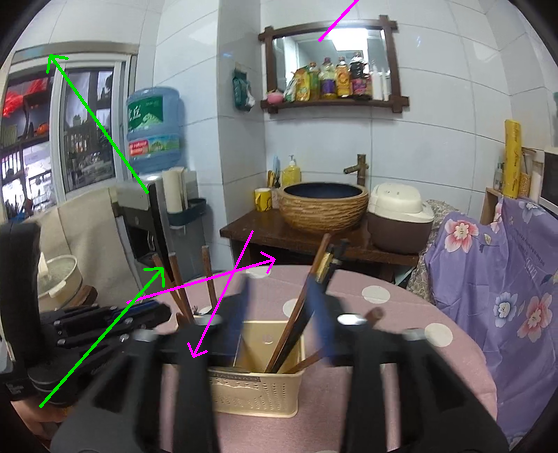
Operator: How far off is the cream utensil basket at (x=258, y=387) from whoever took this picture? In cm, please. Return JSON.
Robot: {"answer_cm": 16.6}
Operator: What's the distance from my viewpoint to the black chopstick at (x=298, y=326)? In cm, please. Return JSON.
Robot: {"answer_cm": 20.8}
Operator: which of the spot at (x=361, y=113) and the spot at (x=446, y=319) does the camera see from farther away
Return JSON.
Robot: {"answer": "spot at (x=361, y=113)"}
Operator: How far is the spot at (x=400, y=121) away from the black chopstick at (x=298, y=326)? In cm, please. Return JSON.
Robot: {"answer_cm": 104.1}
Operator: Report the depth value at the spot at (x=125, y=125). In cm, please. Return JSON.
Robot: {"answer_cm": 81.3}
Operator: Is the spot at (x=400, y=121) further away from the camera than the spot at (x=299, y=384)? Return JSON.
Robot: {"answer": true}
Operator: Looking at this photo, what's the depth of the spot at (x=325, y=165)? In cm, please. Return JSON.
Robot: {"answer_cm": 107.5}
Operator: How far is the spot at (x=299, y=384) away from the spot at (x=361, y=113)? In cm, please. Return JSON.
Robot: {"answer_cm": 109.0}
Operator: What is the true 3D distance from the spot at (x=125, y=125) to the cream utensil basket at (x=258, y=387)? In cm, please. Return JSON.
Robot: {"answer_cm": 122.5}
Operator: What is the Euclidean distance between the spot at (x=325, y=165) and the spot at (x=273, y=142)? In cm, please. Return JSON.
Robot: {"answer_cm": 32.0}
